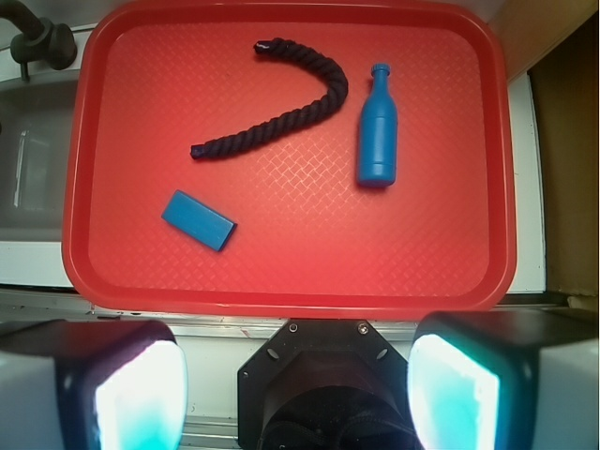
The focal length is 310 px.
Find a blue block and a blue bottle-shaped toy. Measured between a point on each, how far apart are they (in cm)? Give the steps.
Blue block: at (198, 220), depth: about 28.3 cm
Blue bottle-shaped toy: at (377, 126), depth: about 27.3 cm
Gap in the image plane: about 18.2 cm
Depth gap = 28.3 - 27.3 = 1.0 cm
Total distance = sqrt(gap in the image plane^2 + depth gap^2) = sqrt(18.2^2 + 1.0^2) = 18.2 cm
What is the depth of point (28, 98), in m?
0.31
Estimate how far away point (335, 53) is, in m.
0.30
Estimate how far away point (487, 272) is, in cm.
28.2
